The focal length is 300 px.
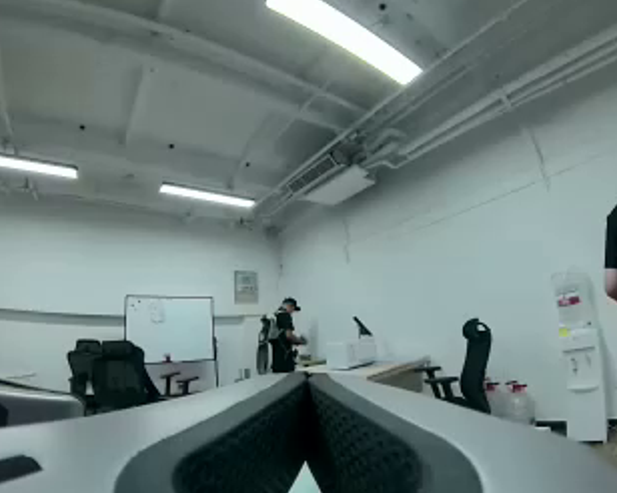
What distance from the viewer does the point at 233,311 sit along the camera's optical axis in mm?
4719

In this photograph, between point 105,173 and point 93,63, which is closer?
point 93,63

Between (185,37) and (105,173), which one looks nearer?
(185,37)

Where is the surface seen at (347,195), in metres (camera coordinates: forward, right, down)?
(3.829, 0.502, -0.657)

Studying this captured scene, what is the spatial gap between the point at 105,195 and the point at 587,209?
17.182 feet

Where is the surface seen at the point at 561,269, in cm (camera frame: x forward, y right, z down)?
(201.5, 203.2, 21.0)

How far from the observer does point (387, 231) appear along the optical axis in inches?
140.73

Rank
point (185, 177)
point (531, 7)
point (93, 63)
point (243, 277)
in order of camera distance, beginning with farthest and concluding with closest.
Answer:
1. point (243, 277)
2. point (185, 177)
3. point (93, 63)
4. point (531, 7)

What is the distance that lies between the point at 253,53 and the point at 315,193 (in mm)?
1808

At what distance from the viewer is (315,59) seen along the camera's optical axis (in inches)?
99.41

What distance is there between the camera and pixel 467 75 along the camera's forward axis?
8.383 feet

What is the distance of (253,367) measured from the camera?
4.67m

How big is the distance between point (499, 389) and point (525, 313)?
66.9 cm

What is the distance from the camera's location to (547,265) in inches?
83.16

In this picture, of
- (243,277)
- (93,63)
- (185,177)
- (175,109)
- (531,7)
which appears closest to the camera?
(531,7)

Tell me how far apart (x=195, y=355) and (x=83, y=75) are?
136.55 inches

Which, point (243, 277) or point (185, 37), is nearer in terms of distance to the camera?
point (185, 37)

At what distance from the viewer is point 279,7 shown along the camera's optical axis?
1331 millimetres

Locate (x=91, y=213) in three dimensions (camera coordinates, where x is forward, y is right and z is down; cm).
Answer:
(374.0, -307.3, -43.5)

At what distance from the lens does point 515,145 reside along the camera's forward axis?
2414 millimetres

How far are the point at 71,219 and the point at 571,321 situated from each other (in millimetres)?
5597

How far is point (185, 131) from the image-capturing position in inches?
124.58

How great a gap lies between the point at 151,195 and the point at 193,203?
63.2 cm
